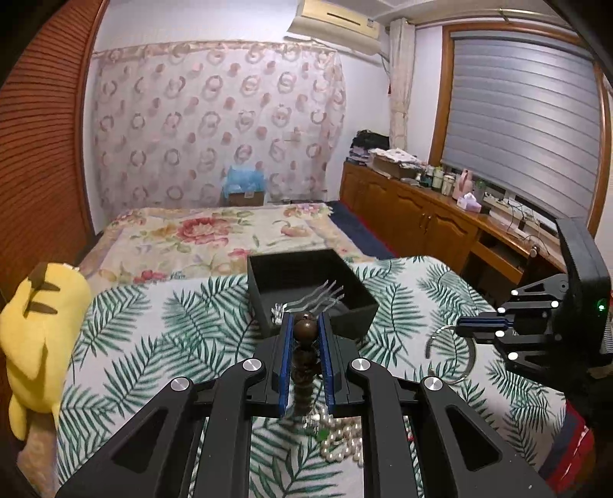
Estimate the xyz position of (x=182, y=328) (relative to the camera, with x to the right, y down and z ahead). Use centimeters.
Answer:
(-15.2, 8.4, 25.5)

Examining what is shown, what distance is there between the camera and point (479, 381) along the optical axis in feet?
0.720

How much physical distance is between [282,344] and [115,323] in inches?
11.19

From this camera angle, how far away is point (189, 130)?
5.102ft

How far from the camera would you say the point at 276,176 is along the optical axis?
2052 millimetres

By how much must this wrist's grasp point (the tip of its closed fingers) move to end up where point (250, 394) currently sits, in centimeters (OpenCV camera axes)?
(-1.9, 1.0, -6.1)

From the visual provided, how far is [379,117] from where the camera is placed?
203.1 cm

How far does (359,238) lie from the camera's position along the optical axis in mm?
1207

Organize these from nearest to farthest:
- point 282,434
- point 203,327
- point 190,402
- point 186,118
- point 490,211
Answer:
1. point 190,402
2. point 282,434
3. point 203,327
4. point 490,211
5. point 186,118

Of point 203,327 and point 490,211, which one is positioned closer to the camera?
point 203,327

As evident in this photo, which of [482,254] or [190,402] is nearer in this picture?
[190,402]

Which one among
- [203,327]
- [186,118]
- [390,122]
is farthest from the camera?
[390,122]

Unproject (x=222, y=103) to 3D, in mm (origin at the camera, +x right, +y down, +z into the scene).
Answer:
(-695, -1297, 1539)

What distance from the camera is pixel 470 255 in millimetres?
1149

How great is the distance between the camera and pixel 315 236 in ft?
3.775

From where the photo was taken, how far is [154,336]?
9.23 inches

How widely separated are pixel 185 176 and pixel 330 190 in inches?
55.69

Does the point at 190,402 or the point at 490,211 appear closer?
the point at 190,402

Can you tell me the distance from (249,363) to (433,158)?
2.168 m

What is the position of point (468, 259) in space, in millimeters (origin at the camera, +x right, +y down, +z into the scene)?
(961, -6, 1161)

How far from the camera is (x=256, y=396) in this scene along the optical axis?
0.226 feet

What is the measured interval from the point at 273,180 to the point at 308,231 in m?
1.081

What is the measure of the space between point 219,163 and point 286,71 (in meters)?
1.027

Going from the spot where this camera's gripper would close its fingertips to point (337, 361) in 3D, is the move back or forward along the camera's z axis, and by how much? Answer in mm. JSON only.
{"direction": "back", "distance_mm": 49}

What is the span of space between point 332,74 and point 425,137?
3.382 feet

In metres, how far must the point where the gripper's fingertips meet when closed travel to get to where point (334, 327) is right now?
0.123

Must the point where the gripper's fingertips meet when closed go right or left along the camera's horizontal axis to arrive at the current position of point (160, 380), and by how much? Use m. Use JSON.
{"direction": "left", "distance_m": 0.153}
